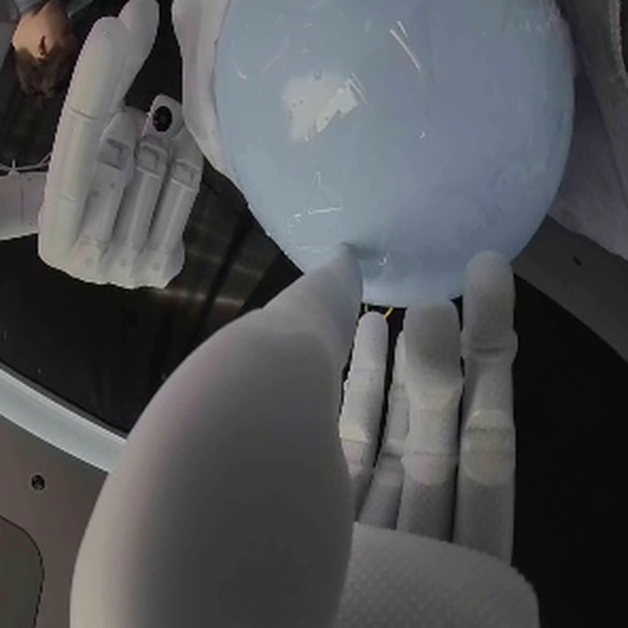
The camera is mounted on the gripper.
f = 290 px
- How far off is the point at (54, 537) from the point at (64, 474)? [centimeters] Just the number.
= 25
- How far away does the point at (149, 306) sit from the point where this was shot? [centimeters] Just the number.
= 106
- depth of the point at (194, 312)
[centimeters] Just the number.
= 113
- Less than 70 centimetres between the lens and the point at (187, 323)?
= no
